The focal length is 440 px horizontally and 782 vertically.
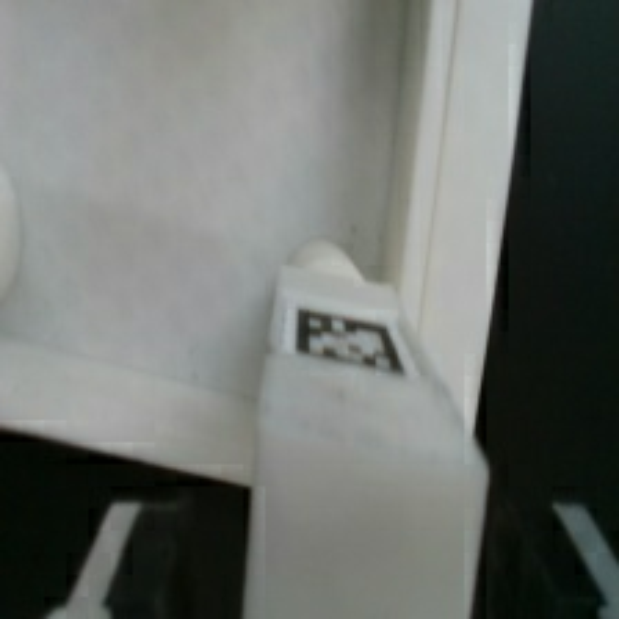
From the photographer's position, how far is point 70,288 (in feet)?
0.48

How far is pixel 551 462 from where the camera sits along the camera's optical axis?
16.8 centimetres

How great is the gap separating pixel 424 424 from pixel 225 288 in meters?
0.10

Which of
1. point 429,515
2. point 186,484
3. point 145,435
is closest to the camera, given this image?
point 429,515

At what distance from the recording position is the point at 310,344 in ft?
0.28

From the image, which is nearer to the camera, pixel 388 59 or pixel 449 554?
pixel 449 554

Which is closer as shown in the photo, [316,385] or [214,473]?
[316,385]

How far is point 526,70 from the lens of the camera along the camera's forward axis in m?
0.15

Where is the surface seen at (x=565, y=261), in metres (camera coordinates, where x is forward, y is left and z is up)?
(0.159, -0.091, 0.009)

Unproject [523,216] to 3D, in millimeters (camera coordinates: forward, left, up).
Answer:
(155, -74, 17)

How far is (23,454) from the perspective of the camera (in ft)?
0.50

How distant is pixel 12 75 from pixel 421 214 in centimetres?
12.8

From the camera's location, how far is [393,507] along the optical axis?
62 millimetres

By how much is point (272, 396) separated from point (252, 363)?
0.09 meters

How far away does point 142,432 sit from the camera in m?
0.13

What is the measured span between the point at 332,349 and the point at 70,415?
0.08m

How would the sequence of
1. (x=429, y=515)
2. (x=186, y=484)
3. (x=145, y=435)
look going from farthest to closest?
(x=186, y=484), (x=145, y=435), (x=429, y=515)

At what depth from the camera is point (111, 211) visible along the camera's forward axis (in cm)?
14.3

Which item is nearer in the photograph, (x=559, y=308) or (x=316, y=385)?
(x=316, y=385)

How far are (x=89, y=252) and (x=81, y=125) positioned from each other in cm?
2.3

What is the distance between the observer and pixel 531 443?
16.6cm

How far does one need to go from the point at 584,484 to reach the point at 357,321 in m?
0.13

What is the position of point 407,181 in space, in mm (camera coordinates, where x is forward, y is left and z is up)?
(129, -28, 21)
